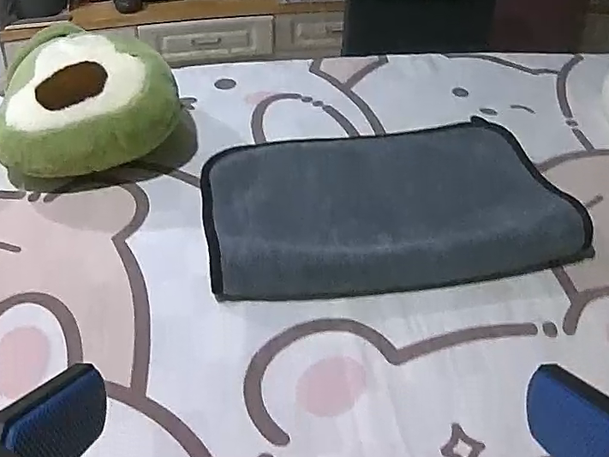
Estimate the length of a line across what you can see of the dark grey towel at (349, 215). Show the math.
True size: about 29.8 cm
Edges: (204, 233), (561, 190)
Size in the image = sqrt((561 - 204)^2 + (233 - 190)^2) = 360 px
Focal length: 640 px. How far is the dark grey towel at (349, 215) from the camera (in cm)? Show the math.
Depth = focal length * true size / size in the image = 640 * 29.8 / 360 = 53.0 cm
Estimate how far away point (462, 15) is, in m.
1.39
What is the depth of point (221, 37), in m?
2.19
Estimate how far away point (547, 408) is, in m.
0.13
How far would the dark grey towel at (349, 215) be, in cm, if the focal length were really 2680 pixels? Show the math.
Depth = focal length * true size / size in the image = 2680 * 29.8 / 360 = 221.8 cm
